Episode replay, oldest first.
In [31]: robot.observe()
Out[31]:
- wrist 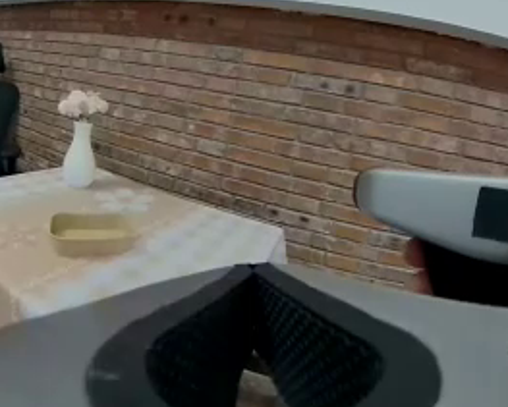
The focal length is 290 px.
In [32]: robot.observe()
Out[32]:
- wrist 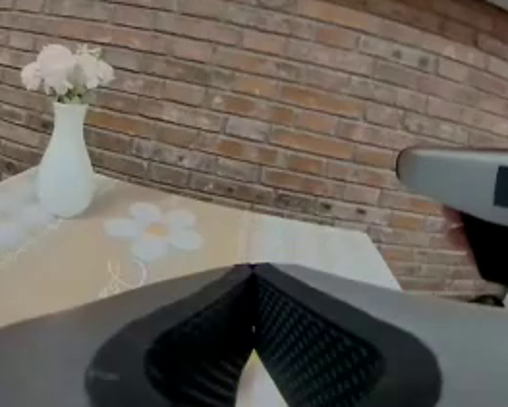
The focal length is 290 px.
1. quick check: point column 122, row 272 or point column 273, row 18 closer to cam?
point column 122, row 272
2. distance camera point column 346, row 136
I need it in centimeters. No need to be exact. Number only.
76
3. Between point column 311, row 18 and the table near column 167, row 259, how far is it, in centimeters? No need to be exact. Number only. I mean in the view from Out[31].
85
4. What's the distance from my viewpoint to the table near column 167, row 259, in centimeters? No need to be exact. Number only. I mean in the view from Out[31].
61
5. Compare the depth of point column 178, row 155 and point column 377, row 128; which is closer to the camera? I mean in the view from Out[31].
point column 377, row 128
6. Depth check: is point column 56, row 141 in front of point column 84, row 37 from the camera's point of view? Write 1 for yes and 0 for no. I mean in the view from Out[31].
0
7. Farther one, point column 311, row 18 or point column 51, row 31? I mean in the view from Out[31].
point column 51, row 31
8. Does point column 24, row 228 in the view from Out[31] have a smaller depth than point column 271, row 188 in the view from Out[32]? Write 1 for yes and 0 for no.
1
